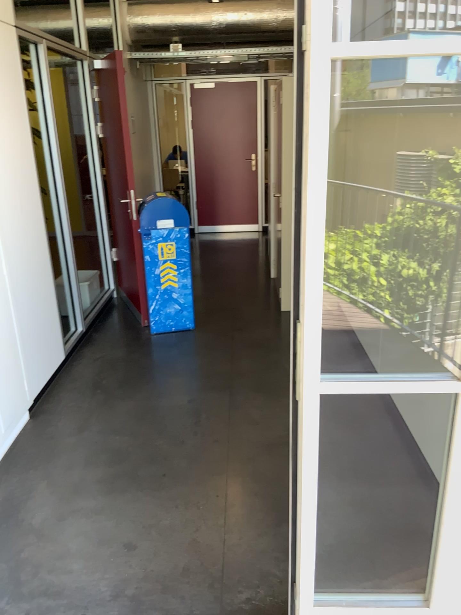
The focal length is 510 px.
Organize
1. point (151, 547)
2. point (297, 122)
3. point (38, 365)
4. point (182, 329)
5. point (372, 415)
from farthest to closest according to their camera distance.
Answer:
1. point (182, 329)
2. point (38, 365)
3. point (372, 415)
4. point (151, 547)
5. point (297, 122)

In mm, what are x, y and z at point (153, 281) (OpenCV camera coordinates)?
(-597, -155, 4043)

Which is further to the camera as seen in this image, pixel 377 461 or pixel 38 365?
pixel 38 365

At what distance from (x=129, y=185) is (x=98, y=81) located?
123 centimetres

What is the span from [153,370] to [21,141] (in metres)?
1.65

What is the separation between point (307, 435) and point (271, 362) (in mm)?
2177

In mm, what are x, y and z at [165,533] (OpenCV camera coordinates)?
(-263, 957, 2113)

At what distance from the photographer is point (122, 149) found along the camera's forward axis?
3787 mm

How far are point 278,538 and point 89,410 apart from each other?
143cm

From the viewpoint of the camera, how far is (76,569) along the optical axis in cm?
196

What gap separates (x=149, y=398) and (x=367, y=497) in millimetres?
1462

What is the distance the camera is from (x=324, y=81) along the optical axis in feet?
3.49

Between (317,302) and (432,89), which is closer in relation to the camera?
(317,302)

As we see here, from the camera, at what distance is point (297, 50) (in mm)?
1119

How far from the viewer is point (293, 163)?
47.3 inches

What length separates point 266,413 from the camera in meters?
2.97

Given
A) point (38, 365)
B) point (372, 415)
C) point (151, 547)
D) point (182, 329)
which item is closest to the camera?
point (151, 547)

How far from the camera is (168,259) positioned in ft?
12.9

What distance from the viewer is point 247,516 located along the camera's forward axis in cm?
219

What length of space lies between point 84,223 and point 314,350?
3.91 meters

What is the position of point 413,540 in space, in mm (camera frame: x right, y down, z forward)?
(727, 950, 2035)

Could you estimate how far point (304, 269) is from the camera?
1195 mm

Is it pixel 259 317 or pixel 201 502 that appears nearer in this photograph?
pixel 201 502
